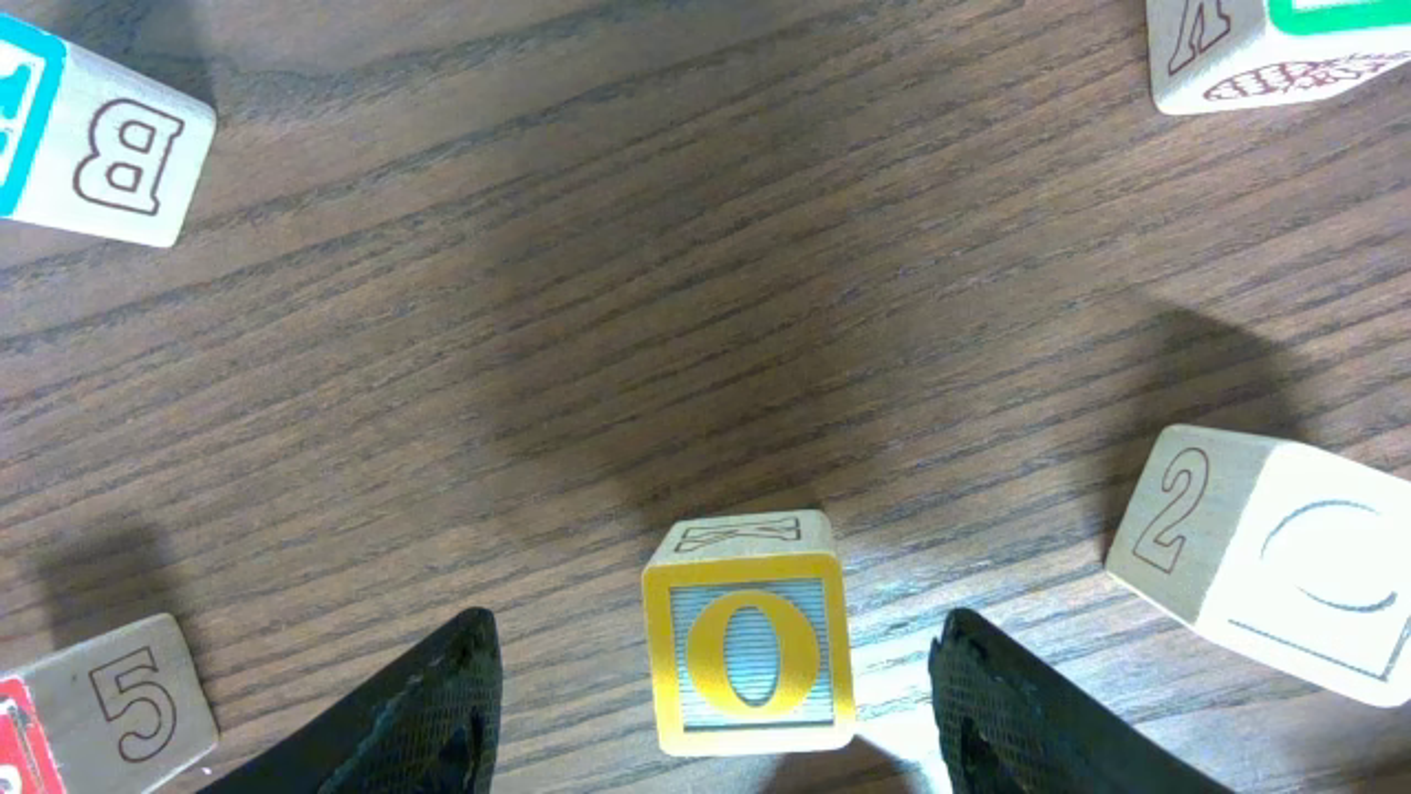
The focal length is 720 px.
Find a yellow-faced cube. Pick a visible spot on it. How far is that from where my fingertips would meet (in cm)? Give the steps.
Where the fingertips would meet: pixel (703, 651), depth: about 9.5 cm
Yellow-faced cube: pixel (741, 576), depth: about 10.3 cm
Forward = object depth - fingertip depth = 10.3 - 9.5 = 0.8 cm
Right of the fingertips: about 0.5 cm
Down from the fingertips: about -0.8 cm
Distance = sqrt(forward^2 + right^2 + down^2) = sqrt(0.8^2 + 0.5^2 + (-0.8)^2) = 1.2 cm
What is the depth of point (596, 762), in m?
0.14
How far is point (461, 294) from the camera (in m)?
0.14
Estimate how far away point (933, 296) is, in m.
0.13
